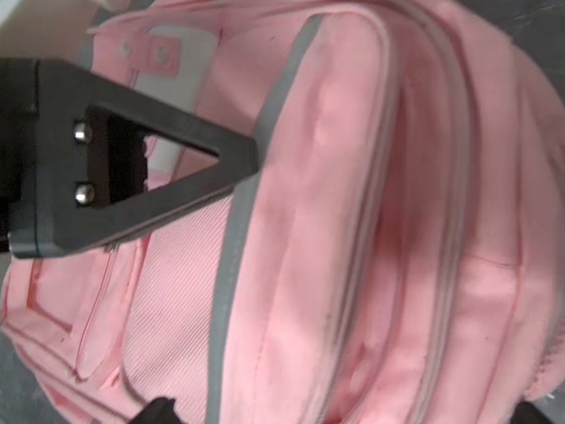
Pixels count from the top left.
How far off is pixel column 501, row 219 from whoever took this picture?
5.8 inches, roughly.
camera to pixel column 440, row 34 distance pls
That's 6.8 inches.
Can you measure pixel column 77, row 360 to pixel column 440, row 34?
10.2 inches or so.
